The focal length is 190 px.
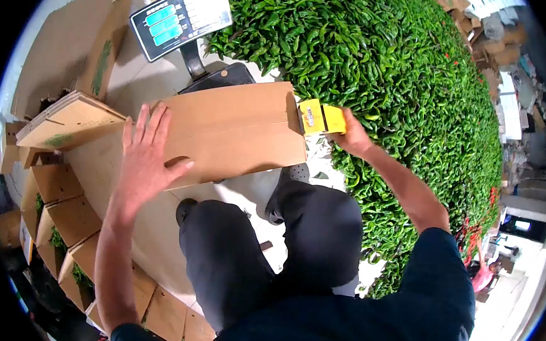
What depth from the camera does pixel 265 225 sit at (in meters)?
0.752

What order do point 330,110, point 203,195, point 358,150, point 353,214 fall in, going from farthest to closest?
point 203,195 → point 358,150 → point 330,110 → point 353,214

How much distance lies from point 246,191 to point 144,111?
500 millimetres

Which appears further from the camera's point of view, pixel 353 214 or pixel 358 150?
pixel 358 150

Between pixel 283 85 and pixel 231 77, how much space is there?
31.5 centimetres

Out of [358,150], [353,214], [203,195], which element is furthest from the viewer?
[203,195]

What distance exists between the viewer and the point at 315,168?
0.780m

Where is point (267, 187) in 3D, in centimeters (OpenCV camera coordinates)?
(-2.0, 6.4, 74.4)

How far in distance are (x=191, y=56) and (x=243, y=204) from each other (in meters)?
0.570

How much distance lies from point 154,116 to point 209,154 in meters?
0.126

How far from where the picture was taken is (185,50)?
0.482 metres

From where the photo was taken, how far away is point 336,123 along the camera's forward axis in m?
0.395

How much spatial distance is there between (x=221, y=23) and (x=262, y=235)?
2.434 feet

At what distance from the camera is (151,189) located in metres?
0.273

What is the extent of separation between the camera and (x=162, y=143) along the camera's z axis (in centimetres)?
29.4

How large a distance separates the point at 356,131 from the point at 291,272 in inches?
13.23

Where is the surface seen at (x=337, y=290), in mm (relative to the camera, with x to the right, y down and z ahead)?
(125, 239, 313)

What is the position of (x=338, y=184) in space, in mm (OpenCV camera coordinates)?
(284, 60, 805)

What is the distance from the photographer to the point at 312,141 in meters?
0.767

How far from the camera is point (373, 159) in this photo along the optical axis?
1.333 ft

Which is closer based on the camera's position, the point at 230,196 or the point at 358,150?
the point at 358,150

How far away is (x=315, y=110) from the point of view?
0.334 meters
